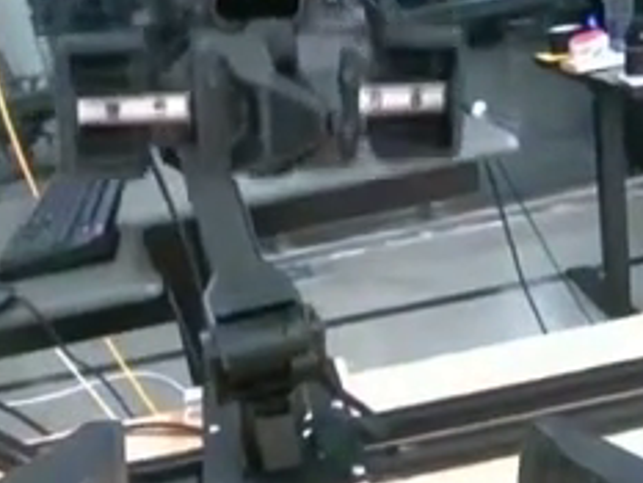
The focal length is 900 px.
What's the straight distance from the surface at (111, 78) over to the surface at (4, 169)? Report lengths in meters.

3.23

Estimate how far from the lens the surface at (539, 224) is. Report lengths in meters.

3.51

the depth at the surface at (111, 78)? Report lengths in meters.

0.39

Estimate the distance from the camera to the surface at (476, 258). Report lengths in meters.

3.29

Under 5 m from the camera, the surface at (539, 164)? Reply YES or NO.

YES

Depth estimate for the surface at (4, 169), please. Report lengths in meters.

3.40

